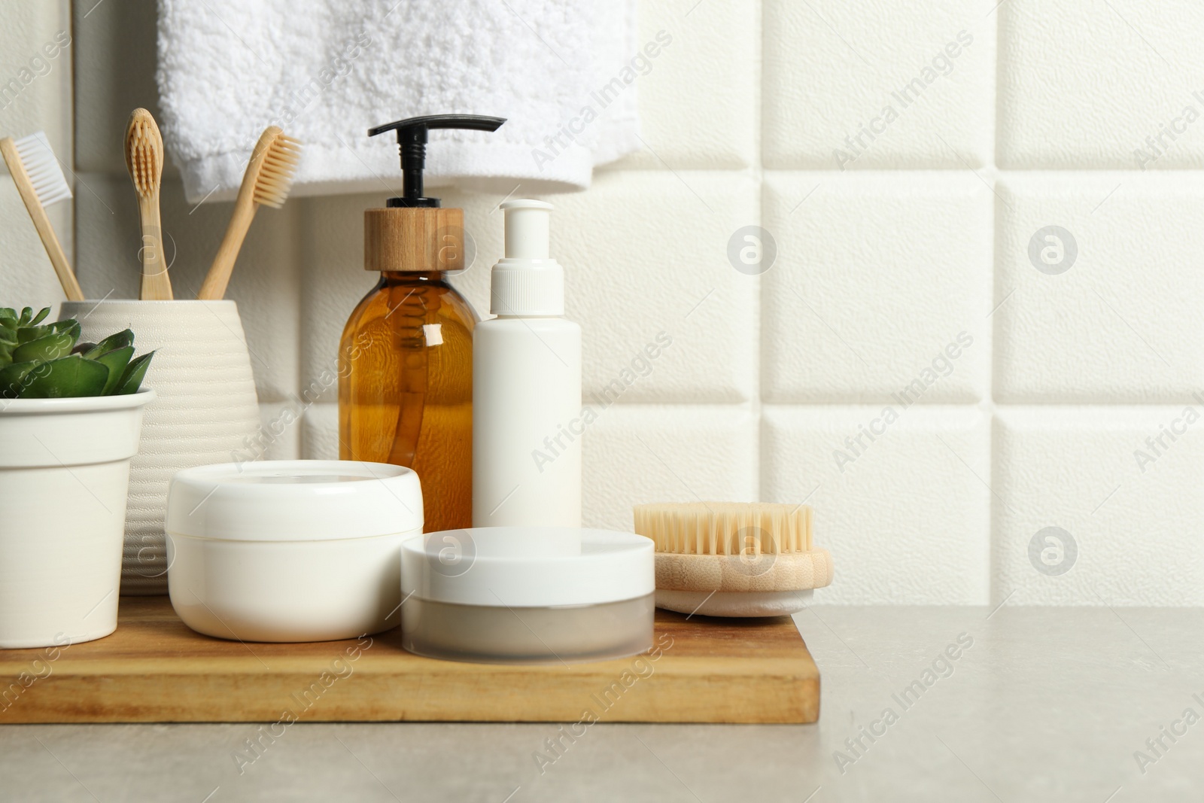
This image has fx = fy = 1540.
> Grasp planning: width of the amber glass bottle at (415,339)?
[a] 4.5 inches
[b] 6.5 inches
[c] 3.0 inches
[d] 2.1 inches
d
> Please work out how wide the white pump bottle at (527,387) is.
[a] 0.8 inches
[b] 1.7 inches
b
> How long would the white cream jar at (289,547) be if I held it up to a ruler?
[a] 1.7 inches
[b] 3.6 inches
b
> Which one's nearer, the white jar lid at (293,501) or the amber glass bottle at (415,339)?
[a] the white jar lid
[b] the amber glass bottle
a
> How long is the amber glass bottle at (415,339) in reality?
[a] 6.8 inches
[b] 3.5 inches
a
